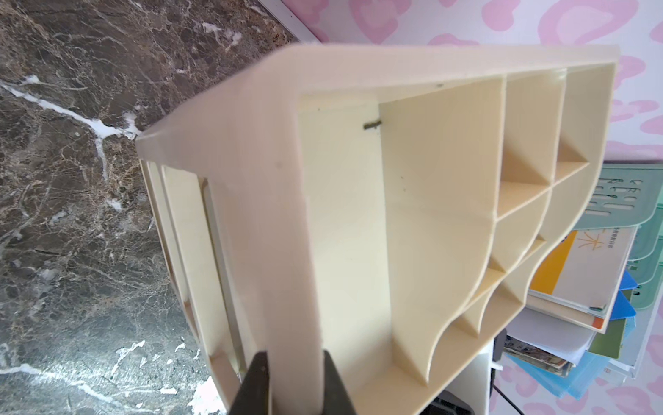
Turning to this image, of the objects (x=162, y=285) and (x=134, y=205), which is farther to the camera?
(x=162, y=285)

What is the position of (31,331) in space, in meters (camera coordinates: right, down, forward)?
(-0.276, 0.107, 0.227)

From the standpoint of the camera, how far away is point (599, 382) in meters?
0.689

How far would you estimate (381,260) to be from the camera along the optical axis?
153 mm

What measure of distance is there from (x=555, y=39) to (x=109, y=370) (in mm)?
540

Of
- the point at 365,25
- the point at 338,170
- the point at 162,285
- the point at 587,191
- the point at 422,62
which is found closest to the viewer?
the point at 422,62

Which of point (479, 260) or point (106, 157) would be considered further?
point (106, 157)

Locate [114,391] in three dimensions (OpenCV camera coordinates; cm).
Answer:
(-23.5, 18.6, 27.8)

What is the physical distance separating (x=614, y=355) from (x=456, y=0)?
49.2 centimetres

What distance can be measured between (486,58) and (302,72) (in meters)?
0.056

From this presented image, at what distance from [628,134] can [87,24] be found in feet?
1.976

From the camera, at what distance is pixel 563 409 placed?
708 millimetres

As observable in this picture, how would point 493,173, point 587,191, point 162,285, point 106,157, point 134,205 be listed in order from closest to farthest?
point 493,173 → point 587,191 → point 106,157 → point 134,205 → point 162,285

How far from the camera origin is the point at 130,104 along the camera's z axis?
0.823 ft

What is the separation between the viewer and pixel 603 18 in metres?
0.272

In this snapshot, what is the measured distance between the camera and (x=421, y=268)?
13.9cm

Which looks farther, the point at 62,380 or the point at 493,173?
the point at 62,380

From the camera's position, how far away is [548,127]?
0.133m

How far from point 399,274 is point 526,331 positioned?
365mm

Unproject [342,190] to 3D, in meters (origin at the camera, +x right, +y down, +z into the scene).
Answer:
(0.004, -0.007, 0.131)

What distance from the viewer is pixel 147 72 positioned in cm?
25.6

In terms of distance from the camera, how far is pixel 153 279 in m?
0.287

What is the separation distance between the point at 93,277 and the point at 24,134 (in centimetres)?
13.4
